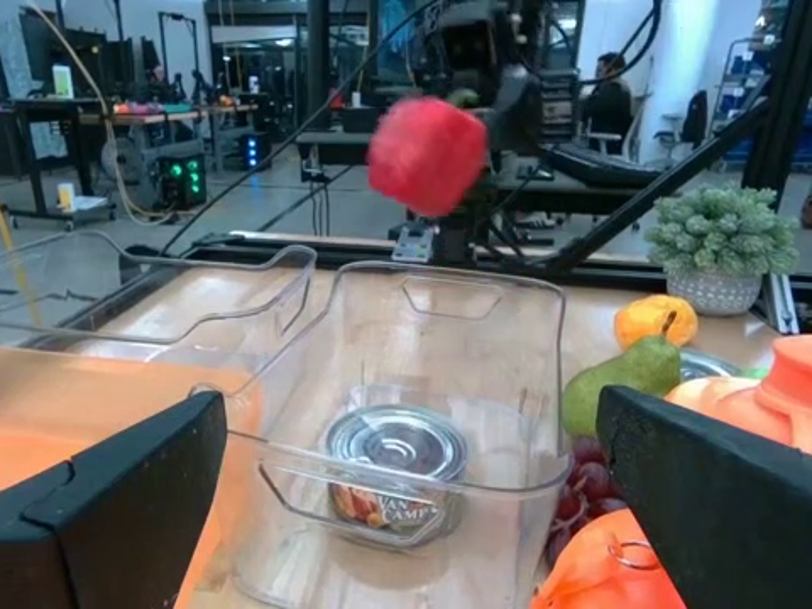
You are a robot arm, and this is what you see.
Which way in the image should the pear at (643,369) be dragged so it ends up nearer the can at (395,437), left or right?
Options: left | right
left
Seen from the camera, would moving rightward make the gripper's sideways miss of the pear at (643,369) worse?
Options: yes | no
no
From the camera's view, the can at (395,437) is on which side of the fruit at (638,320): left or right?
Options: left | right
left
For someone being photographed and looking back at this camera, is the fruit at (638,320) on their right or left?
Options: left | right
left
